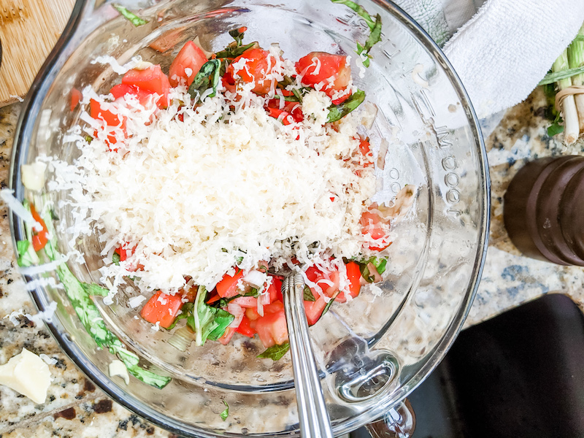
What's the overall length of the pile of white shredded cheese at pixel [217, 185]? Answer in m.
0.133 m
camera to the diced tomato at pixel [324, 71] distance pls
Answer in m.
0.281 m
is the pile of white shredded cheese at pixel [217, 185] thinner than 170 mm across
Yes
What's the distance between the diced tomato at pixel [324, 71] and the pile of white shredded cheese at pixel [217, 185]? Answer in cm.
6.9 cm
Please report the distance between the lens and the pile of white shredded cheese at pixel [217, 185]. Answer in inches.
10.4 in
